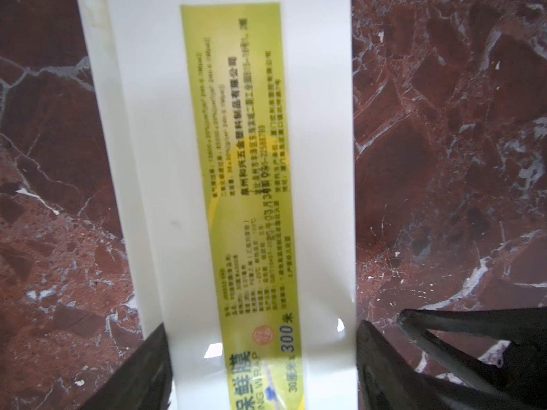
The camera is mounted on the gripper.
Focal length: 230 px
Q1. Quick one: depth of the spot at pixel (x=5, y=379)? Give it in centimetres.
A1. roughly 16.1 cm

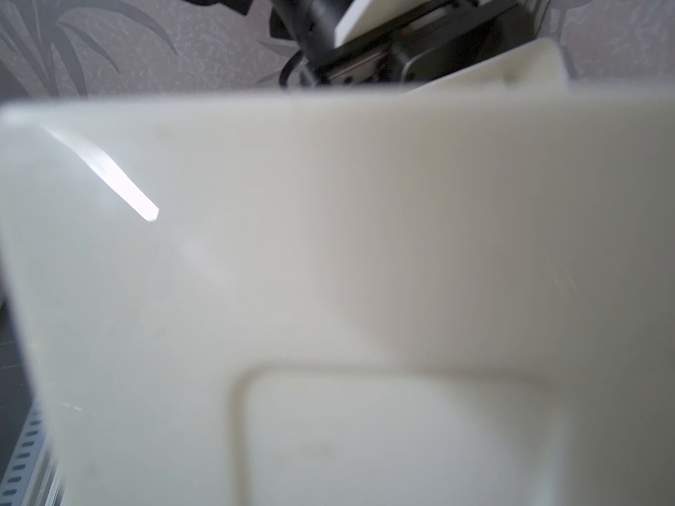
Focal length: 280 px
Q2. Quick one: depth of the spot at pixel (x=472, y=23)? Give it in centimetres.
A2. roughly 14.2 cm

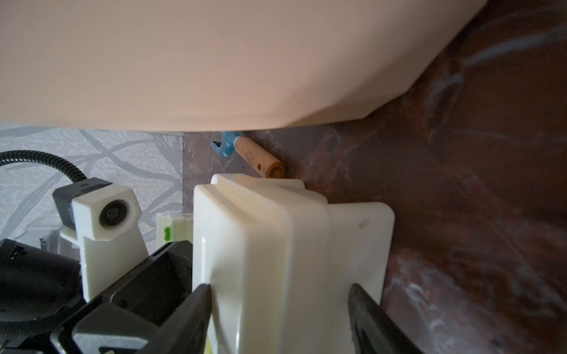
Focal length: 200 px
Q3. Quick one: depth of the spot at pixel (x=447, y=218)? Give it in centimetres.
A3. roughly 9.2 cm

